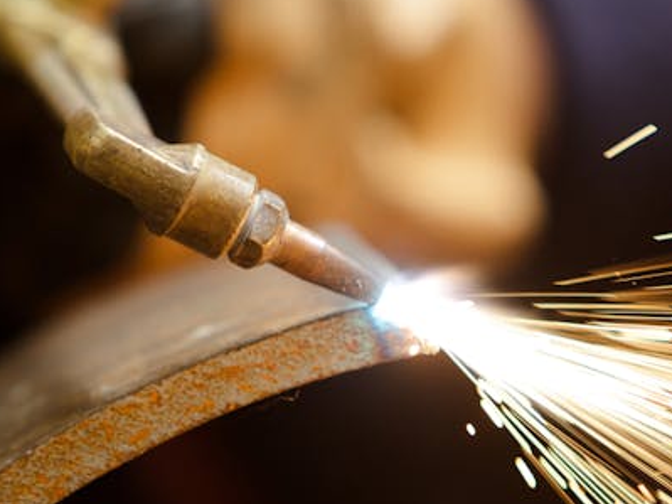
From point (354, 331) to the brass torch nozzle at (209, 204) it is 80 millimeters.
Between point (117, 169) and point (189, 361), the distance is 83 millimeters.
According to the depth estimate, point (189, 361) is 650 millimeters from the camera.
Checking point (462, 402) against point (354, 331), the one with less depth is point (354, 331).
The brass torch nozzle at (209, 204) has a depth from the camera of 607 millimeters.
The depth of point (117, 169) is 606 millimeters.
